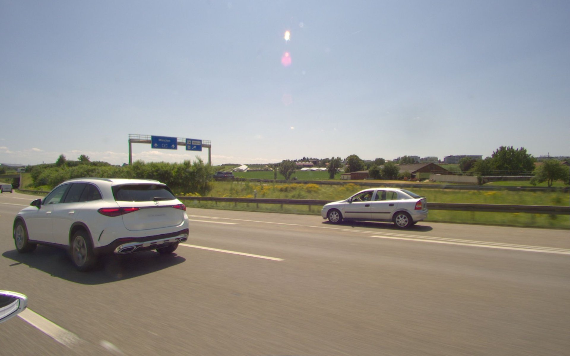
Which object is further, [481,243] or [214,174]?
[214,174]

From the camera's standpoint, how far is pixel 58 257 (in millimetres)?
6294

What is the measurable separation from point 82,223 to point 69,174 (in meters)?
65.7

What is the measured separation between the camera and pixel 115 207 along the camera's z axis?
476 cm

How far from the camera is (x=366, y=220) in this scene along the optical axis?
36.2ft

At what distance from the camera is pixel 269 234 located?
9.34 metres

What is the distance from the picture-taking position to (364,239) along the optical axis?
8.52 m

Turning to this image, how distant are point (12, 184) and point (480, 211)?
8867 cm

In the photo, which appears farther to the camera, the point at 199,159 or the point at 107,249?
the point at 199,159

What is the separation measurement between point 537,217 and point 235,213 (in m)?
14.6

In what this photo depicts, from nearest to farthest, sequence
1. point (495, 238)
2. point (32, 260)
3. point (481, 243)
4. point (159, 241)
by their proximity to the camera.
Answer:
1. point (159, 241)
2. point (32, 260)
3. point (481, 243)
4. point (495, 238)

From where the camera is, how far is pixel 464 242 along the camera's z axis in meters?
8.11

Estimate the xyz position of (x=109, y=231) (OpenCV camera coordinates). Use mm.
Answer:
(-2859, 759, 4749)

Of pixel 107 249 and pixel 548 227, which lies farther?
pixel 548 227

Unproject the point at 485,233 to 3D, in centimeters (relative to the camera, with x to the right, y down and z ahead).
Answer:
(662, 158, 963)

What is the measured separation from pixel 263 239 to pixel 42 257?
16.4 ft

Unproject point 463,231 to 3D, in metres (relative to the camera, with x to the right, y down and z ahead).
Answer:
(6.12, 1.59, 10.02)

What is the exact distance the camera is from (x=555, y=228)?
33.8 ft

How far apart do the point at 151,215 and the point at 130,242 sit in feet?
1.54

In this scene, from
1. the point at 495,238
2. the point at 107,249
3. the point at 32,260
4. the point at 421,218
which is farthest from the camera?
the point at 421,218

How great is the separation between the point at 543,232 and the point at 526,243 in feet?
9.85

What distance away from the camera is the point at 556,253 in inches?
264

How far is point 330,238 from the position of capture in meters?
8.65
